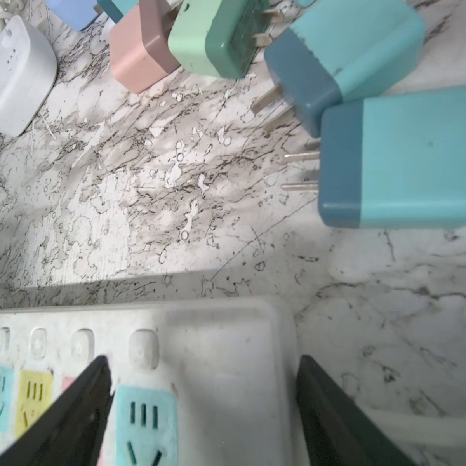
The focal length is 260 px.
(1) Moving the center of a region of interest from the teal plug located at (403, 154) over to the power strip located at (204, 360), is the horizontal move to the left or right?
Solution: left
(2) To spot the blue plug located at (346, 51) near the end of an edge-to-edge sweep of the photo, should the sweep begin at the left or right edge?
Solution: left
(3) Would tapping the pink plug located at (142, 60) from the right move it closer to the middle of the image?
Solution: no
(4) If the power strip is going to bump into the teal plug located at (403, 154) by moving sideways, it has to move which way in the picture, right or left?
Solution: right
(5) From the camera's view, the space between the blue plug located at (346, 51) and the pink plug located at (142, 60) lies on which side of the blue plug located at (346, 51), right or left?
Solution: left
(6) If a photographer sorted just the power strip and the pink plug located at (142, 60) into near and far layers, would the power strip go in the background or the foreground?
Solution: the foreground
